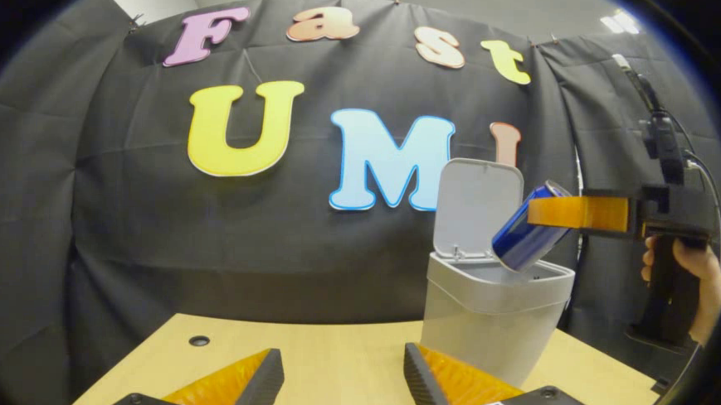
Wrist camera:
Input: I need to know: is the point at (220, 157) over 0.3 metres from the camera?
Output: yes
Input: How far does the point at (220, 157) sit from the point at (403, 50)?
Output: 0.651 metres
Input: What depth does the camera see the point at (371, 82) at?
Output: 0.693 metres
Input: Give me the range from the camera to the point at (502, 149).
Output: 0.726 metres
Input: I need to know which is nearer the camera, the point at (495, 76) or the point at (168, 294).
Output: the point at (168, 294)
Input: Give the 3D distance separating the point at (168, 294) and the point at (495, 76).
Output: 1.344 metres
Input: Using depth, how far is the point at (502, 149) from the point at (371, 82)?
Output: 0.447 metres
Input: What's the depth of the point at (403, 50) in this frame?
Output: 0.701 metres
